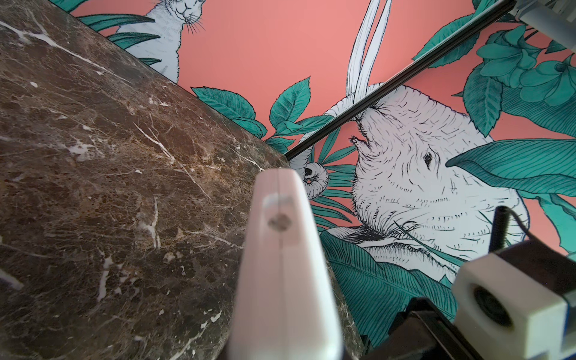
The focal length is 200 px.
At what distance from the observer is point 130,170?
0.281m

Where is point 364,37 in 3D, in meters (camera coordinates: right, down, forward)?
(0.256, -0.398, 0.629)

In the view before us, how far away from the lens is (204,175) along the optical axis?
403 mm

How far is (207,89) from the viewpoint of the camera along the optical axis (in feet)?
1.858

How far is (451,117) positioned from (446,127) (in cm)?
3.5

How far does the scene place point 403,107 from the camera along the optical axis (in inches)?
31.74

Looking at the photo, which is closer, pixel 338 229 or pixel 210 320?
pixel 210 320

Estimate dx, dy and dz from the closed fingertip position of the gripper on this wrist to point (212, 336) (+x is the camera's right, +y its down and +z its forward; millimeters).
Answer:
(-90, 149, 171)

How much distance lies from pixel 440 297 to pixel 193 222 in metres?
0.767

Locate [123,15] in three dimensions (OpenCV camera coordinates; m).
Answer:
(-0.297, -0.276, 0.377)

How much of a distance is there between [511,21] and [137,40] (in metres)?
1.129

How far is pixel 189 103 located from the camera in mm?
486

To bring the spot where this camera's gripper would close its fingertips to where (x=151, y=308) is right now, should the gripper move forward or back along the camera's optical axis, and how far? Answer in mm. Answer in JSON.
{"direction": "back", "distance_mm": 25}

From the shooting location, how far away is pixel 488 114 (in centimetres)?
66.5

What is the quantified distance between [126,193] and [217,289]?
0.180 meters

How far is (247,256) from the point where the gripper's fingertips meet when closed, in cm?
5.0

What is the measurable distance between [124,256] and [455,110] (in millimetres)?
976

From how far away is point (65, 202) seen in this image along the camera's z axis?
8.13 inches

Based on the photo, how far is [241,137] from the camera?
631 millimetres

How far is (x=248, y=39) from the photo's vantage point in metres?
0.505

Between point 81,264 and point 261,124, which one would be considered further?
point 261,124

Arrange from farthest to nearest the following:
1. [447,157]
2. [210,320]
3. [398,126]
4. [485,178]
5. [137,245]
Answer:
[398,126] > [447,157] > [485,178] > [210,320] > [137,245]

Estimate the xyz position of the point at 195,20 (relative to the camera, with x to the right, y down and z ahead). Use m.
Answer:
(-0.183, -0.304, 0.429)

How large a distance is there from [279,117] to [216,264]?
0.573 metres

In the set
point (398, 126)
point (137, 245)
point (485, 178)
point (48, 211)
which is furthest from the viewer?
point (398, 126)

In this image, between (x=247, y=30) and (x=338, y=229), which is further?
(x=338, y=229)

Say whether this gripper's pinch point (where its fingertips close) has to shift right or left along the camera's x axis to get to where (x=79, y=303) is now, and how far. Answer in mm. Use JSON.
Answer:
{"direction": "left", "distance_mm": 182}
